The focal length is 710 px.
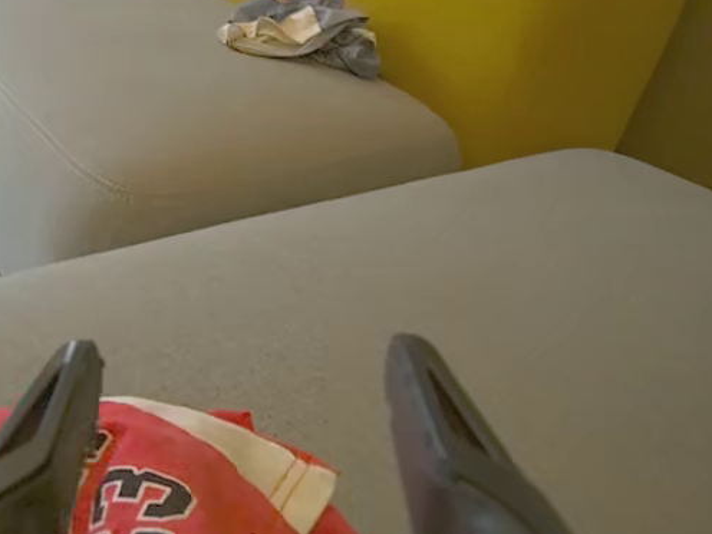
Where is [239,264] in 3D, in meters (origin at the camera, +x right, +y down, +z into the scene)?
(-0.088, -0.001, 0.529)

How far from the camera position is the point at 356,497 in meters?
0.37

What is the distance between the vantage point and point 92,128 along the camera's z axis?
69.0 cm

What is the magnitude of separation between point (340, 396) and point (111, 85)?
0.51m

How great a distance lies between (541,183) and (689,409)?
317mm

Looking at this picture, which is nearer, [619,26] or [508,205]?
[508,205]

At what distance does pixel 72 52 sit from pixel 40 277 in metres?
0.46

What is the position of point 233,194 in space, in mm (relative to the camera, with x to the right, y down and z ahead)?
(-122, -72, 698)

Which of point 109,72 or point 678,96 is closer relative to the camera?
point 109,72

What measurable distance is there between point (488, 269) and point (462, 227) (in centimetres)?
6.3

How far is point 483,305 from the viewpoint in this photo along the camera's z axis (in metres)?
0.56

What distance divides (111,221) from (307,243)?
0.20m

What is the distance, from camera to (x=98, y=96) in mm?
741

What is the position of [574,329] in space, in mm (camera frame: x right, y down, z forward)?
(155, 45, 550)

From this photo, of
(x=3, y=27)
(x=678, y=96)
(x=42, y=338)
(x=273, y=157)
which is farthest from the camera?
(x=678, y=96)

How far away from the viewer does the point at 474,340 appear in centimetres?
51.3

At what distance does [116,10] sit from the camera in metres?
0.96

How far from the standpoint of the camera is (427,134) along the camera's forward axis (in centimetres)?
87.6

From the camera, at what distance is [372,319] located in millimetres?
509

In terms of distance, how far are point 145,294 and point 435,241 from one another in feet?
0.85

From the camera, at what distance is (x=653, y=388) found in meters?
0.51

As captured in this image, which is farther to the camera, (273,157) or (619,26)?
(619,26)

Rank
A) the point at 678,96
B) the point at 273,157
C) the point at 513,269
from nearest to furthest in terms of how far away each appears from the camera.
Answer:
the point at 513,269 < the point at 273,157 < the point at 678,96
